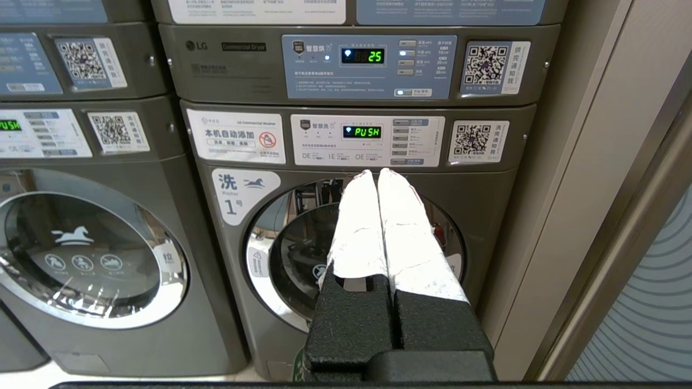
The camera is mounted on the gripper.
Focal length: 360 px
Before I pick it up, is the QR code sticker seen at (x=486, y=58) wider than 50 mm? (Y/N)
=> Y.
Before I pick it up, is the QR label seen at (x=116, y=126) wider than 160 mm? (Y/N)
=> N.
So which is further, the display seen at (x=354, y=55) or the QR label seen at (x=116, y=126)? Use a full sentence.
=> When the display seen at (x=354, y=55) and the QR label seen at (x=116, y=126) are compared by camera distance, the farther is the QR label.
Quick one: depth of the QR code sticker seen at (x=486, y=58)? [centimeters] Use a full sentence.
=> The z-distance from the camera to the QR code sticker seen at (x=486, y=58) is 58.5 cm.
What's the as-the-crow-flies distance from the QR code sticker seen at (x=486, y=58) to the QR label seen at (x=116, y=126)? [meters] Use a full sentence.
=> The 3D distance between the QR code sticker seen at (x=486, y=58) and the QR label seen at (x=116, y=126) comes to 0.708 m.
